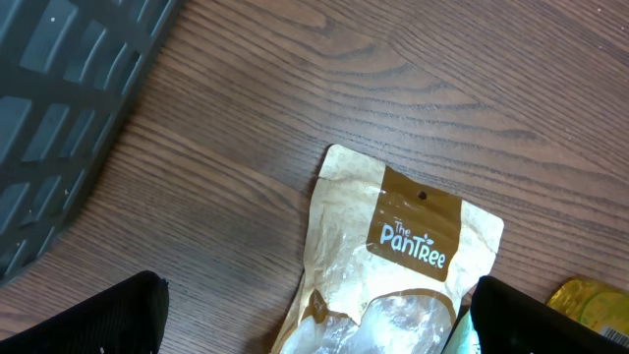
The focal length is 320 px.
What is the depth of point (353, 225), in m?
0.210
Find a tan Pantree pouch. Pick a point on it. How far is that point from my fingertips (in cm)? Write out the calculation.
Where the fingertips would meet: pixel (311, 290), depth: about 9.5 cm
Tan Pantree pouch: pixel (403, 241), depth: about 21.4 cm
Ahead = object depth - fingertip depth = 21.4 - 9.5 = 11.9 cm
Right of the fingertips: about 6.0 cm
Down from the fingertips: about 0.9 cm
Distance = sqrt(ahead^2 + right^2 + down^2) = sqrt(11.9^2 + 6.0^2 + 0.9^2) = 13.4 cm
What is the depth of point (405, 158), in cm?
24.2
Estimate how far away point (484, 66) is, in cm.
24.2
